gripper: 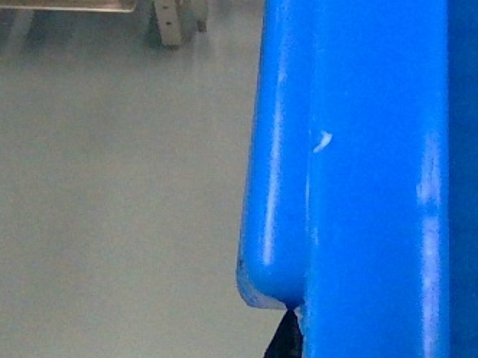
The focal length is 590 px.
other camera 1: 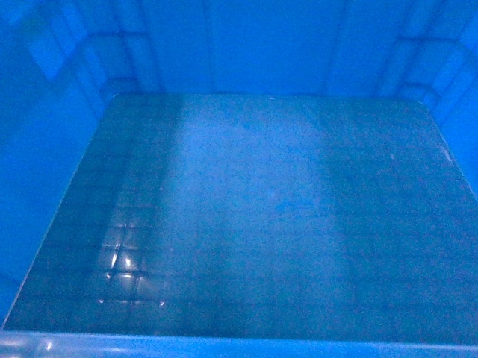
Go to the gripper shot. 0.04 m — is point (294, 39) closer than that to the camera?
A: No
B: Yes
A
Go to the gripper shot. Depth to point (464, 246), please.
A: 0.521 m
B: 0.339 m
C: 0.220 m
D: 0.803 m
C
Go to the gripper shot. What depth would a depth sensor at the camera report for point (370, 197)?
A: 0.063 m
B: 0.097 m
A
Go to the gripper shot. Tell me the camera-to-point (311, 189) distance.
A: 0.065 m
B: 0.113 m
A
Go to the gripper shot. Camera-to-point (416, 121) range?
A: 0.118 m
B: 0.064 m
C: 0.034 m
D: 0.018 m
B
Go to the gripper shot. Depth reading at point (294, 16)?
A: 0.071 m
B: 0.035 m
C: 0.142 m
A
